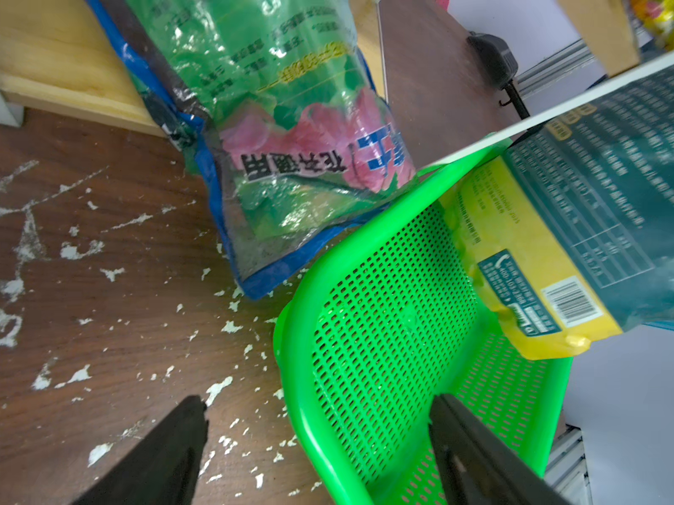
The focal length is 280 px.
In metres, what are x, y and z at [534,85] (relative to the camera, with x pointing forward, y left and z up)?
(0.710, -0.465, 0.373)

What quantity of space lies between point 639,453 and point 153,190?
859 millimetres

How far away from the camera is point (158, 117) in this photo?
14.5 cm

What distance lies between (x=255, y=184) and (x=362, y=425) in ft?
0.78

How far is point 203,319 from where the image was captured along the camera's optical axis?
0.20 meters

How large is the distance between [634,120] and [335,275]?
10.07 inches

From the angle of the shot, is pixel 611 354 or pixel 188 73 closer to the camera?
pixel 188 73

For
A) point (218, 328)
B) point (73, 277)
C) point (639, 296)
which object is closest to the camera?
point (73, 277)

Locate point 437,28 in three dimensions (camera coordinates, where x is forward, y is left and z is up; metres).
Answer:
(0.485, -0.165, 0.350)

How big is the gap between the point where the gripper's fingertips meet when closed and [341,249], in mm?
89

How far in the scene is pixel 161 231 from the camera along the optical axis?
18.8cm

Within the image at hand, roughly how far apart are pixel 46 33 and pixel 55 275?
12.2cm

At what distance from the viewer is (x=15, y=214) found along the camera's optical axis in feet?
0.47

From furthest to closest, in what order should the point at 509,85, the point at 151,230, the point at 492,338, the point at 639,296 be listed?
the point at 509,85, the point at 492,338, the point at 639,296, the point at 151,230

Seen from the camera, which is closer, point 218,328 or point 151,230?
point 151,230

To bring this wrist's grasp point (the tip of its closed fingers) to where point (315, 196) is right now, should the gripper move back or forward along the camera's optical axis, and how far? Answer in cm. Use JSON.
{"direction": "forward", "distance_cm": 4.6}

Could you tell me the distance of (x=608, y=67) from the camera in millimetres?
159

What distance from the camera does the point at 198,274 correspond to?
0.20m

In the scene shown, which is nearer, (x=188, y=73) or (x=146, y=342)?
(x=188, y=73)

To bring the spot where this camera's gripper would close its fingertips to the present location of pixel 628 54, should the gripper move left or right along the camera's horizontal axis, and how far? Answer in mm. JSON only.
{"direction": "right", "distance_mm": 151}

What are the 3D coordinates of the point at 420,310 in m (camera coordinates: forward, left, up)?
(0.350, -0.098, -0.065)

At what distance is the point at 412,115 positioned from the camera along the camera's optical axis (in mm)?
399

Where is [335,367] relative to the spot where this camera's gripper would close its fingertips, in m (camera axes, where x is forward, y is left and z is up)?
(0.167, -0.005, -0.049)

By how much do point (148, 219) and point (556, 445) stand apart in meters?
0.73

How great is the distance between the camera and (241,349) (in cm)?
21.3

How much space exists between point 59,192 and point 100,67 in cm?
7.3

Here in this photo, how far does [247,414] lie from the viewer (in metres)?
0.21
